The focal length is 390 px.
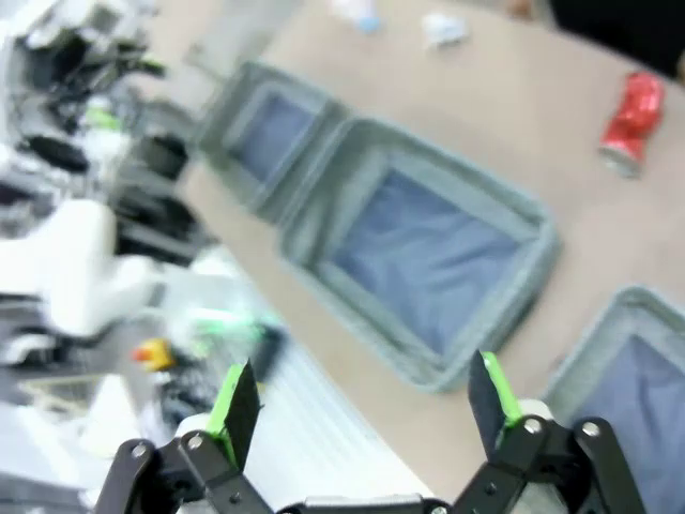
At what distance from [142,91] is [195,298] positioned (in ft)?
4.313

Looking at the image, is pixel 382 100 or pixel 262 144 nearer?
pixel 382 100

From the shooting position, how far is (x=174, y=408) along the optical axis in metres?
0.843

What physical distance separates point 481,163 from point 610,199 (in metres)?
0.171

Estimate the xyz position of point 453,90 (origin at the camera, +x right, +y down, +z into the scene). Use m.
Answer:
(0.160, -0.250, 0.515)

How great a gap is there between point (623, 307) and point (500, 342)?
137 mm

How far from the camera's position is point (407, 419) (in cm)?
44.1

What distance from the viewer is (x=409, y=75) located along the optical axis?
565 mm

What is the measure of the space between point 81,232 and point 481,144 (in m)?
0.671

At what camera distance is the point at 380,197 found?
20.92 inches

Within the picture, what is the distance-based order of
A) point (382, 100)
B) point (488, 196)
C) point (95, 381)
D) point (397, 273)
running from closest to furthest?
point (488, 196), point (397, 273), point (382, 100), point (95, 381)

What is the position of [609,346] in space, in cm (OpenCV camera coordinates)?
(26.8, 8.2, 32.5)

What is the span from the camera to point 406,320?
47.2cm

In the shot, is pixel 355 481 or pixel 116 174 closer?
pixel 355 481

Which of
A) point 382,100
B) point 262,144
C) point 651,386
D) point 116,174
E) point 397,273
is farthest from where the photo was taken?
point 116,174

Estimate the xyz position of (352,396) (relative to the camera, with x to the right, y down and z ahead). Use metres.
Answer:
(0.014, 0.171, 0.491)

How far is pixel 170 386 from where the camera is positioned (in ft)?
3.014

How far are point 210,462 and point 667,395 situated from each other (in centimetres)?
41.1

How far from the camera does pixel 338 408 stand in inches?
26.12

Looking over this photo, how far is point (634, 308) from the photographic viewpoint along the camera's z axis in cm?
31.5

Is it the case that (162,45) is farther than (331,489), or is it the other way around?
(162,45)

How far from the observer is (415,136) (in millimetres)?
419

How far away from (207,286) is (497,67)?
0.703 metres
